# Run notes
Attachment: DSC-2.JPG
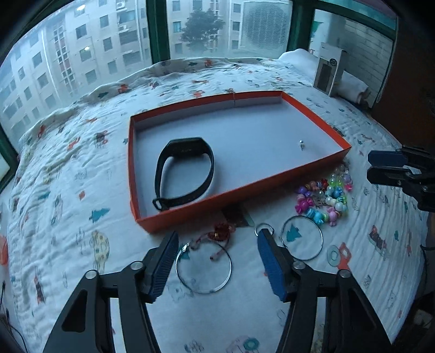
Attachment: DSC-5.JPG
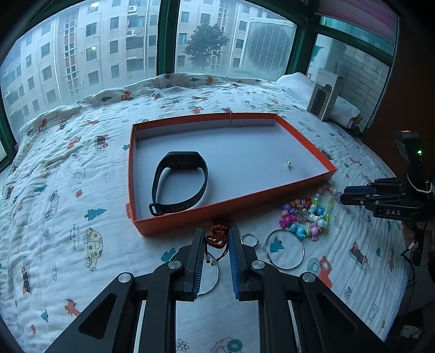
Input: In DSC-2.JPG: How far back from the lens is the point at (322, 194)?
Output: Close to 17.3 cm.
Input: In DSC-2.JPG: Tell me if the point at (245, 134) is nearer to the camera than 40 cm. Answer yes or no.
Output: Yes.
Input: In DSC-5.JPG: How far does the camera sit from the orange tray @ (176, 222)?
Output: The camera is 15.8 cm from the orange tray @ (176, 222).
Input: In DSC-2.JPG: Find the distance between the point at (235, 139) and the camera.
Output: About 22.9 cm.
